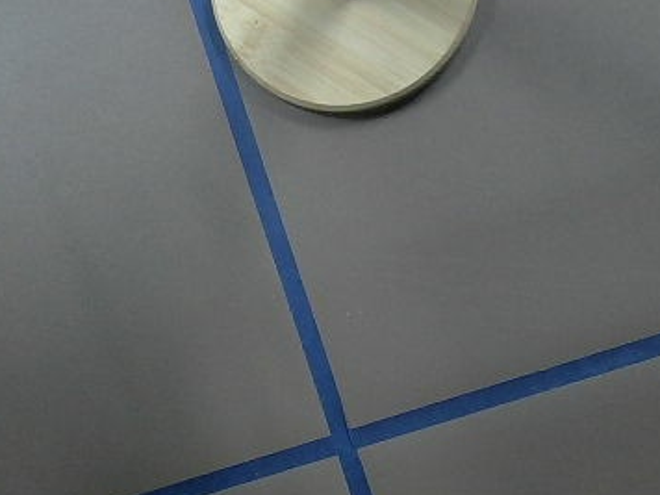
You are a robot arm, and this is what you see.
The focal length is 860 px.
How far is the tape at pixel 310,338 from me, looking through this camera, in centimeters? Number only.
40.8

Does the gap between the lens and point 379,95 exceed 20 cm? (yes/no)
Yes

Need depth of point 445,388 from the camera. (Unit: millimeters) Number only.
398

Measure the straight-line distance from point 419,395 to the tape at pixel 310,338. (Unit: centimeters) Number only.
5.8

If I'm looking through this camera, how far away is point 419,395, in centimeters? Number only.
40.0

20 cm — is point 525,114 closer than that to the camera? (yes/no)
No

